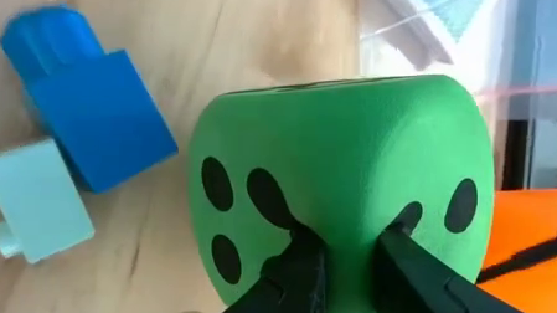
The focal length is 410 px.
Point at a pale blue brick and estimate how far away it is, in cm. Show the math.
Location: (31, 199)
Edges: (4, 152), (51, 254)
Size in the image = √((51 - 4)² + (254 - 152)²) = 112 px
True size ≈ 3.2 cm
Depth = focal length · true size / size in the image = 410 · 3.2 / 112 = 11.7 cm
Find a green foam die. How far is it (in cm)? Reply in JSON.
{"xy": [343, 193], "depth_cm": 9.1}
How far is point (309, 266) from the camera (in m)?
0.08
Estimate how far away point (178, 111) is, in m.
0.18
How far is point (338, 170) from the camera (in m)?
0.09
